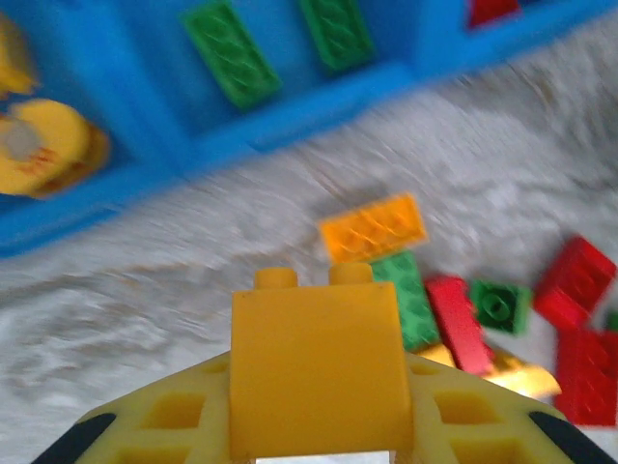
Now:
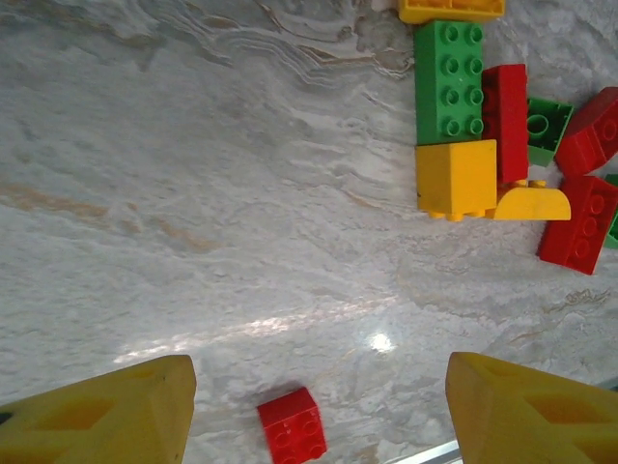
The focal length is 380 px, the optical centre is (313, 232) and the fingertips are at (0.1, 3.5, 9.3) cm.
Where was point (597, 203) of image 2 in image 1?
[596, 353]
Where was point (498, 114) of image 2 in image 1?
[443, 320]
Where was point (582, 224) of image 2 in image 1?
[585, 378]
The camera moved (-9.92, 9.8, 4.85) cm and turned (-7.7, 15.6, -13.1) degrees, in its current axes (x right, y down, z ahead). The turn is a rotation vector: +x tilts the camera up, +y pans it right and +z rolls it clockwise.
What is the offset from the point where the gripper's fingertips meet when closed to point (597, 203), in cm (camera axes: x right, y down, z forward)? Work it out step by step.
Match in image 1: (596, 353)
Lens distortion: small
Without the rotation = (596, 353) rotated by (7.7, -15.6, 13.1) degrees = (431, 327)
Disparity in x = 431 - 597 = -166 px
Pixels from centre = 431 - 313 = 118 px
Depth = (focal length * move right - pixels from centre * move ahead) / disparity = (380 * (-9.92) - 118 * 4.85) / (-166) = (-3769.6 - 572.3) / (-166) = -4341.9 / (-166) = 26.2 cm
Right of the camera ≈ 19.9 cm
Down from the camera ≈ -2.0 cm
From the fingertips = (right, down, depth) - fingertips = (19.9, -2.0, 26.2) - (0.1, 3.5, 9.3) = (19.8, -5.5, 16.9) cm
Between the fingers? no
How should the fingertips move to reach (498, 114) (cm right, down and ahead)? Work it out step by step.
Match in image 1: (443, 320)
Lens distortion: small
Without the rotation = (443, 320) rotated by (7.7, -15.6, 13.1) degrees = (318, 279)
Disparity in x = 318 - 498 = -180 px
Pixels from centre = 318 - 313 = 5 px
Depth = (focal length * move right - pixels from centre * move ahead) / disparity = (380 * (-9.92) - 5 * 4.85) / (-180) = (-3769.6 - 24.25) / (-180) = -3793.85 / (-180) = 21.1 cm
Right of the camera = (x - centre x) * depth / focal length = (498 - 313) * 21.1 / 380 = 10.3 cm
Down from the camera = (y - centre y) * depth / focal length = (114 - 232) * 21.1 / 380 = -6.6 cm
From the fingertips = (right, down, depth) - fingertips = (10.3, -6.6, 21.1) - (0.1, 3.5, 9.3) = (10.2, -10.1, 11.8) cm
Between the fingers? no
